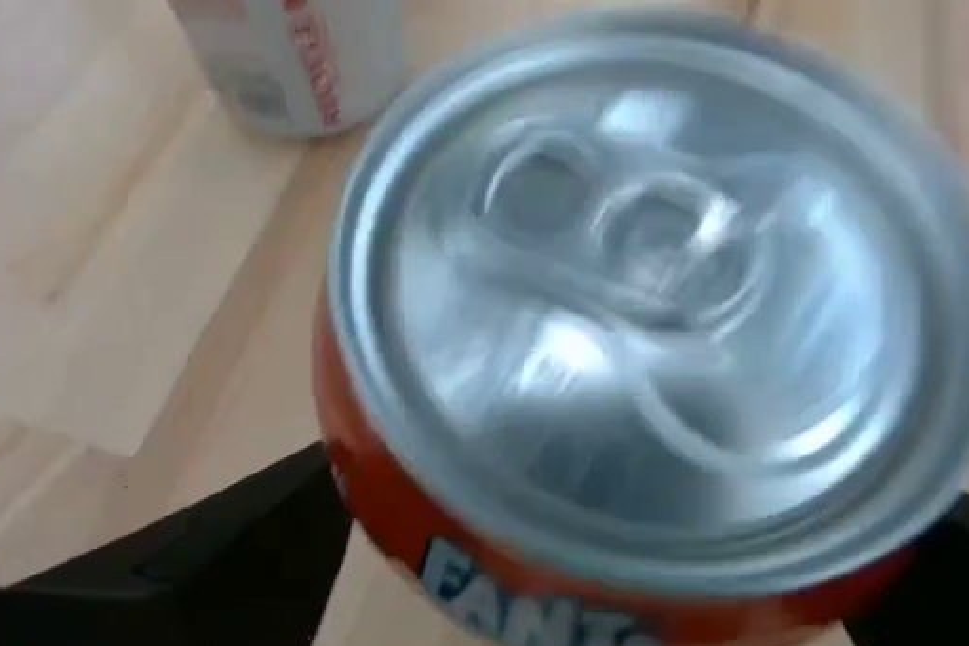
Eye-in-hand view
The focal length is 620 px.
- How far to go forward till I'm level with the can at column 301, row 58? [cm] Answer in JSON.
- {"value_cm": 9.5}
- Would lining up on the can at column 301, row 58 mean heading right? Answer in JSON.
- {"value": false}
